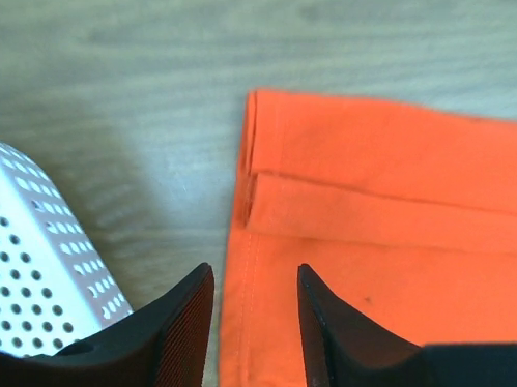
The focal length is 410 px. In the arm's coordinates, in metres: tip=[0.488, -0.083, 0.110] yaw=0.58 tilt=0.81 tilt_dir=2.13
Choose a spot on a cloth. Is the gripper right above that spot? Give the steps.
Cloth: pixel (450, 225)
Where the gripper would land: (256, 238)
Offset right in the picture ≈ 0.116 m
Offset up in the picture ≈ 0.007 m
Picture right, in the arm's axes = (cos(yaw), sin(yaw)) = (cos(0.58), sin(0.58)) = (0.836, 0.548)
Picture up, in the arm's axes = (-sin(yaw), cos(yaw)) = (-0.548, 0.836)
Move = offset right × picture right + offset up × picture up = 0.116 × (0.836, 0.548) + 0.007 × (-0.548, 0.836) = (0.093, 0.069) m
Target = tip + move = (0.488, -0.083) + (0.093, 0.069) = (0.581, -0.014) m
Length of the move = √(0.093² + 0.069²) = 0.116 m
Lined up (within 0.02 m)? 0.116 ≥ 0.02, so no
